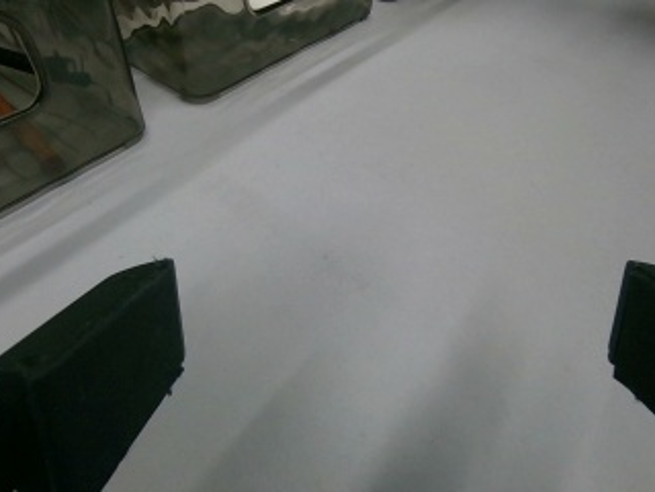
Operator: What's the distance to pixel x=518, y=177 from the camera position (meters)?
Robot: Approximately 0.200 meters
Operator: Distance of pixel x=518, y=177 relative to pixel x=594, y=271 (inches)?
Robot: Approximately 2.2 inches
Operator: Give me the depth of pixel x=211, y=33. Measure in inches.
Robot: Approximately 7.7 inches
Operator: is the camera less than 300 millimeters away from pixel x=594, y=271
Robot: Yes
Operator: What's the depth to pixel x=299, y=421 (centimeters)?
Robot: Approximately 12.5 centimeters
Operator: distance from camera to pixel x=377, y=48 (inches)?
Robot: Approximately 10.3 inches
